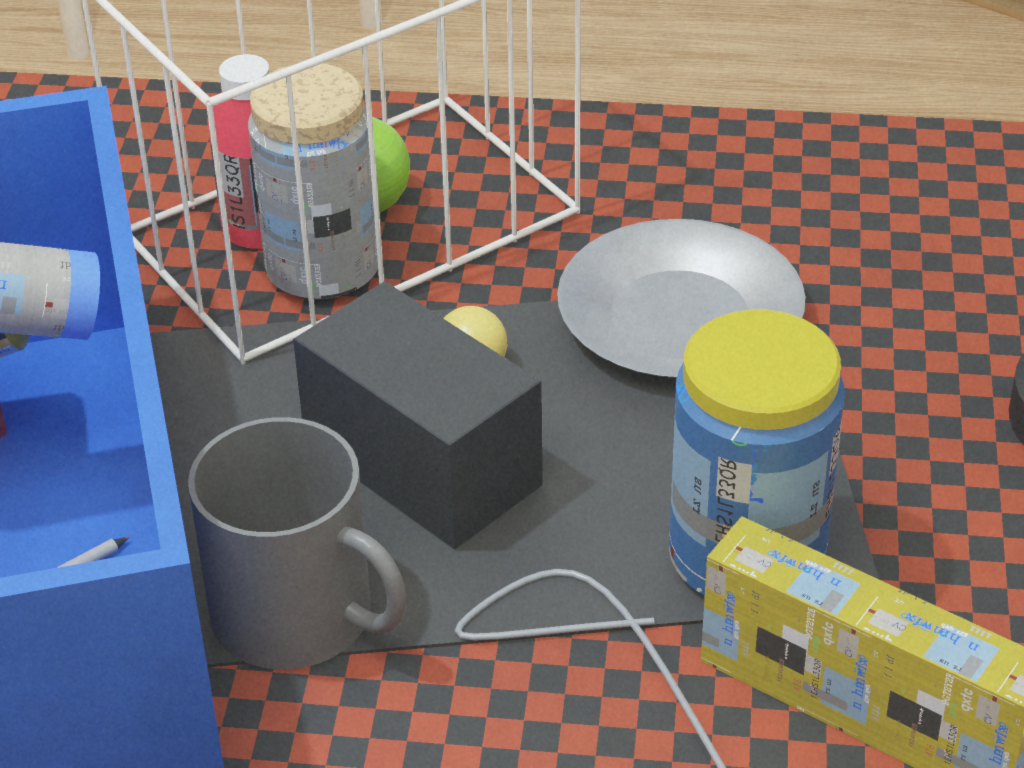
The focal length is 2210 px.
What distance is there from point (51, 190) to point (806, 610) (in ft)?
1.65

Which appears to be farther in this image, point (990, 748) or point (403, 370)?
point (403, 370)

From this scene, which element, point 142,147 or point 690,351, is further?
point 142,147

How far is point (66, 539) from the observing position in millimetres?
1212

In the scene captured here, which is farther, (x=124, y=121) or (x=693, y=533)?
(x=124, y=121)

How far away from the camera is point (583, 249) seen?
136.4 centimetres

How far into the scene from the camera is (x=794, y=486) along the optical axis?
1.10 metres

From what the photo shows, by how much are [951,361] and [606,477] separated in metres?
0.23

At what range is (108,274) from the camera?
1.32 m

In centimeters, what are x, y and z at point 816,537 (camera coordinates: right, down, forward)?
(15.8, 8.0, 114.5)

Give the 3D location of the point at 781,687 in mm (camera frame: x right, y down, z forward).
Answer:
(136, 153, 1115)

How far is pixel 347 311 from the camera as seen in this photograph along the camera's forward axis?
1229 millimetres

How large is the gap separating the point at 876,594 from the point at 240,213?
1.684ft

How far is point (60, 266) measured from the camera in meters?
1.14

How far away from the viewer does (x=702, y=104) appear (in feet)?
8.96

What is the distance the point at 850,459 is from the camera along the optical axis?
125.3 centimetres

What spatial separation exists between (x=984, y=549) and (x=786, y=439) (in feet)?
0.59

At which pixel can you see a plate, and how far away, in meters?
(669, 288), 1.358 meters
